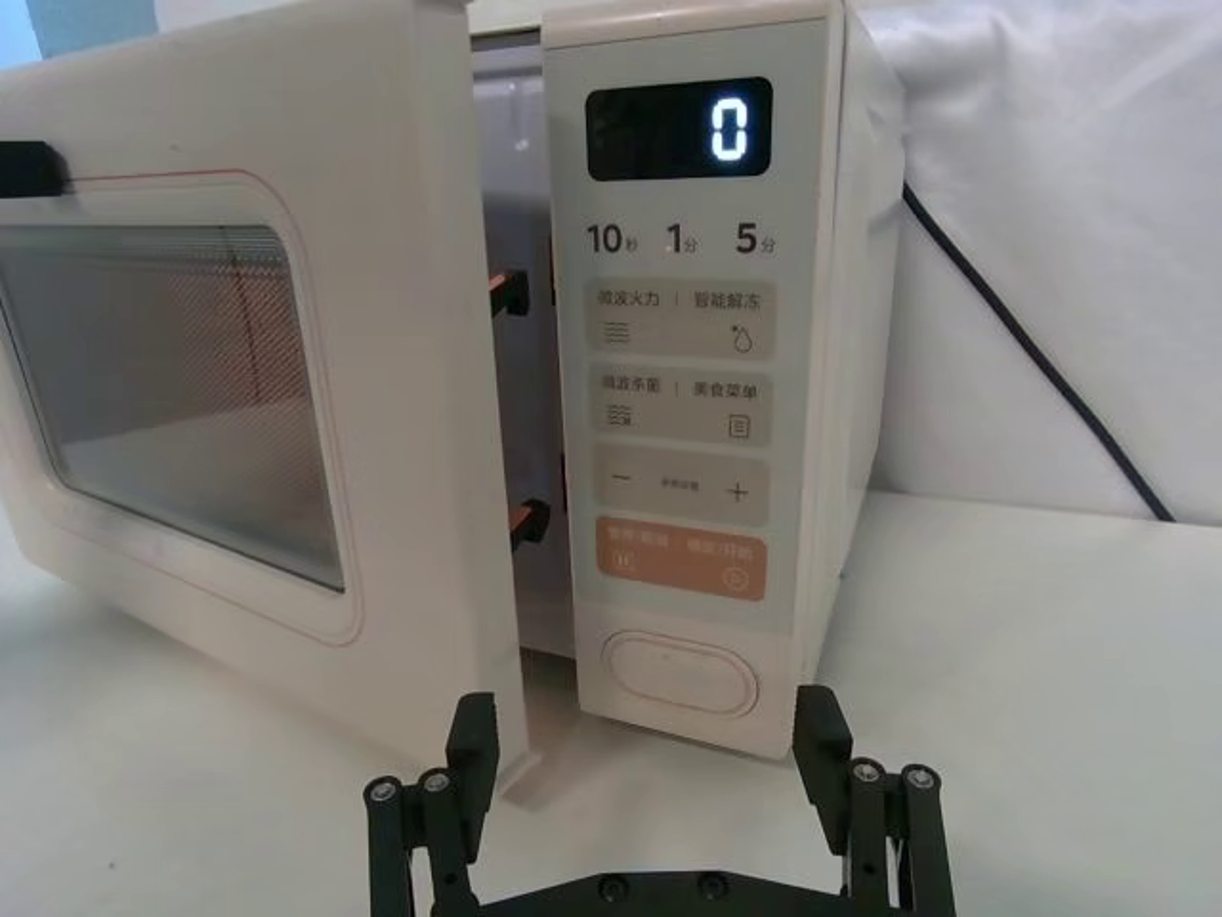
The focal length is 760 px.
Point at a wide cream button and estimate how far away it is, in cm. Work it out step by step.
Pixel: (680, 673)
Opposite edges: (601, 655), (756, 690)
Size in pixels = sqrt((756 - 601)^2 + (690 - 655)^2) = 159 px
Physical size ≈ 5.7 cm
Depth = focal length * physical size / size in pixels = 760 * 5.7 / 159 = 27.2 cm
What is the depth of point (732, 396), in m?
0.222
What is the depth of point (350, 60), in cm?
16.5
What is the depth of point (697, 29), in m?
0.192
